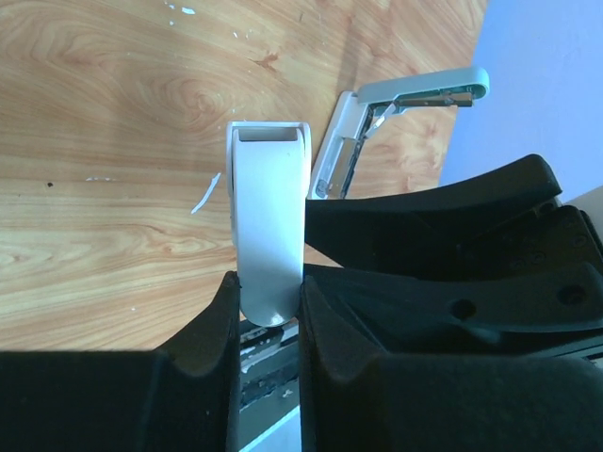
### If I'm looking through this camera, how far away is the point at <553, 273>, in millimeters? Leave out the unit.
142

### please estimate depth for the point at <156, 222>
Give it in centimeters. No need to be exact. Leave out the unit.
24

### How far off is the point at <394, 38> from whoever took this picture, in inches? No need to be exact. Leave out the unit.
17

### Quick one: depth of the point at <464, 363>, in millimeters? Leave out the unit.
35

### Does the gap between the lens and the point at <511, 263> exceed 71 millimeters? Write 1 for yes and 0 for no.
1

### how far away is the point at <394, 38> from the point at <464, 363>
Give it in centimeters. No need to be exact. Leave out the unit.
45

